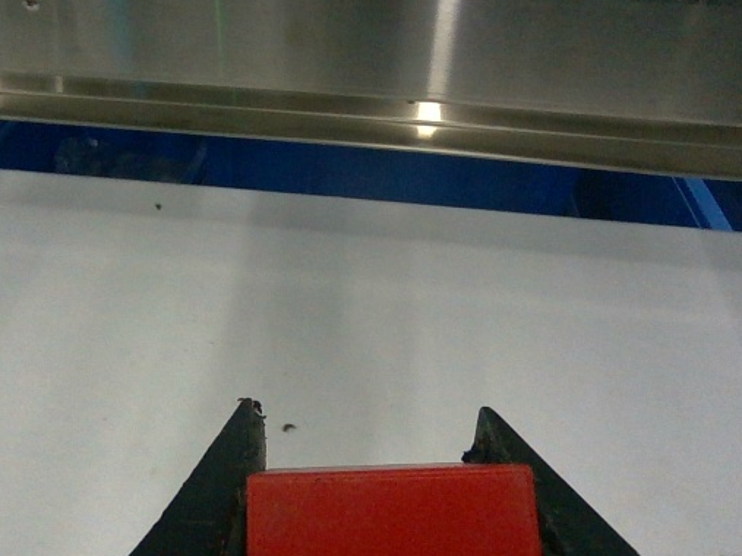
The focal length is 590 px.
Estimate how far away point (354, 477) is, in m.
0.07
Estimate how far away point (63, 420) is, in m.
0.33
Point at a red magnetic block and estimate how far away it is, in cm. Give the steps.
Pixel: (431, 547)
Opposite edges: (248, 547), (539, 547)
Span in the image = 539 - 248 = 291 px
Physical span ≈ 3.4 cm
Depth = focal length * physical span / span in the image = 590 * 3.4 / 291 = 6.9 cm
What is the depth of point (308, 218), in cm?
42.3
